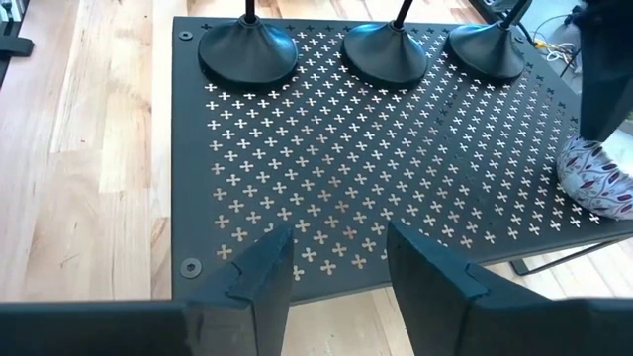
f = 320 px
1. The perforated box at (397, 169), relative to the gripper: left side or right side?
right
2. How far does the TCP still need to travel forward to reach the level of the perforated box at (397, 169)? No need to be exact.
about 9 cm
